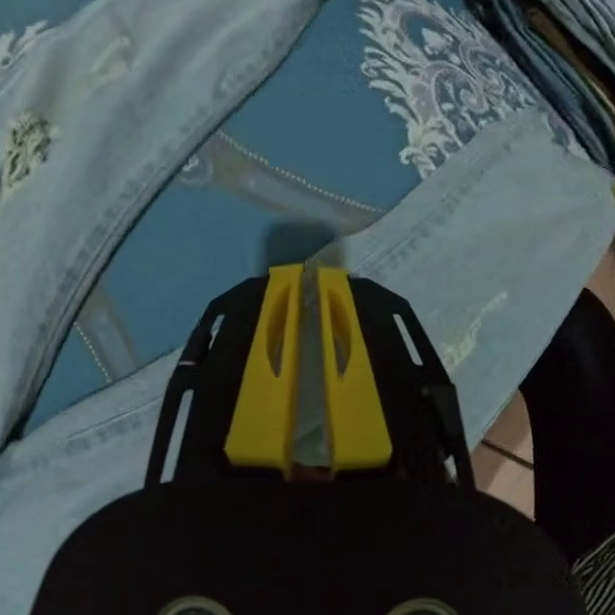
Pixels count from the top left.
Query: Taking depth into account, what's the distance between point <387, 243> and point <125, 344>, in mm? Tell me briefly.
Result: The 3D distance between point <387, 243> and point <125, 344> comes to 236 mm.
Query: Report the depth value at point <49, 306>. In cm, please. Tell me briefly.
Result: Point <49, 306> appears at a camera distance of 20.5 cm.
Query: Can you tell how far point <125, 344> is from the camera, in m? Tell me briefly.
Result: The camera is separated from point <125, 344> by 0.217 m.
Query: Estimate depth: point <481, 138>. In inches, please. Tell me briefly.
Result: Point <481, 138> appears at a camera distance of 12.1 in.
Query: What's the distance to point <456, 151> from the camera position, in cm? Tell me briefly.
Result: Relative to the camera, point <456, 151> sits at a depth of 30.2 cm.
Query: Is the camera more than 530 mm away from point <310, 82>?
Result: no
